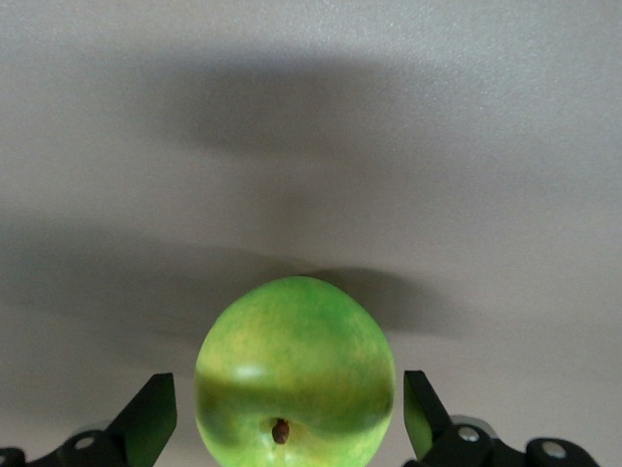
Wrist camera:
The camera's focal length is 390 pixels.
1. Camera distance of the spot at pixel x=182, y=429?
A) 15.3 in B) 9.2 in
B
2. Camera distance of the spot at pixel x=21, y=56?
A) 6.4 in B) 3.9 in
A
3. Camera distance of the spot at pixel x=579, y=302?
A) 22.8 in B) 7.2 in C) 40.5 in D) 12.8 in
B
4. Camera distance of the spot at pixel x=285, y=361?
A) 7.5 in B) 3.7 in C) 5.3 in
C
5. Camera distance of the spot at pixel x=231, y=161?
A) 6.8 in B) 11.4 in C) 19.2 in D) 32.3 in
A
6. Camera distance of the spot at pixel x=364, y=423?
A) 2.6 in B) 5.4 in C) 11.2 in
B
